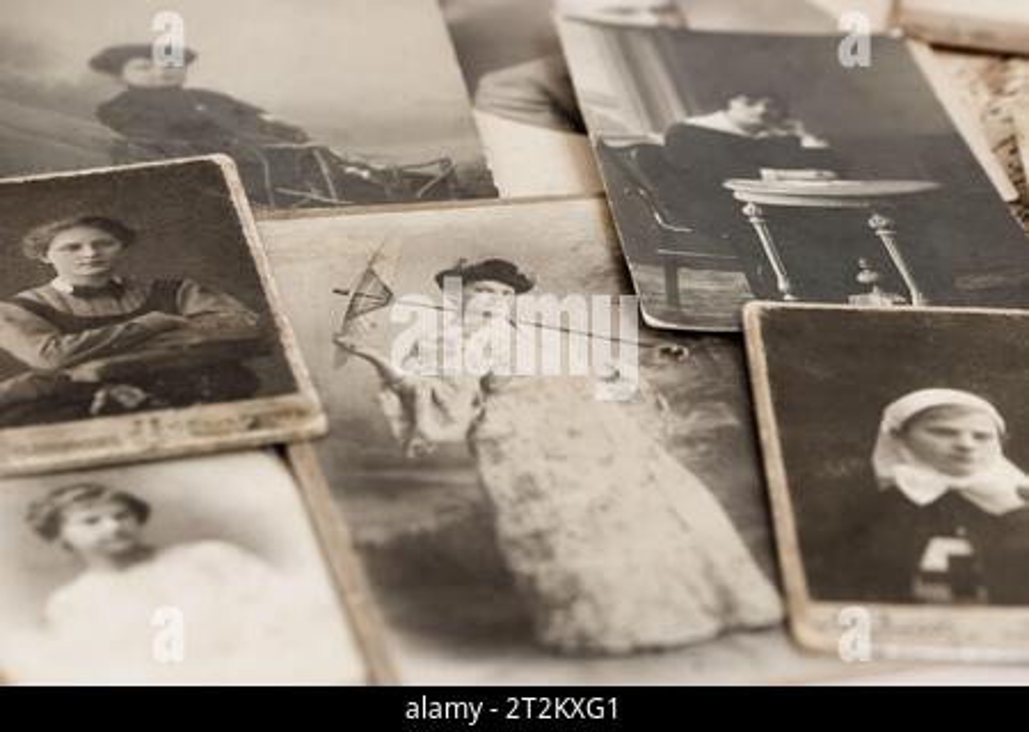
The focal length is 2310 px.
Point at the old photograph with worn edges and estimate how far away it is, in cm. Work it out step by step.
Pixel: (531, 465)
Edges: (298, 218), (737, 680)
Size in the image = sqrt((737 - 298)**2 + (680 - 218)**2) = 637 px
Actual size ~ 13.0 cm
Distance = focal length * actual size / size in the image = 2310 * 13.0 / 637 = 47.1 cm
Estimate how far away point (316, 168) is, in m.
0.543
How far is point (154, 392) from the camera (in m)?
0.474
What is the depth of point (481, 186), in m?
0.544
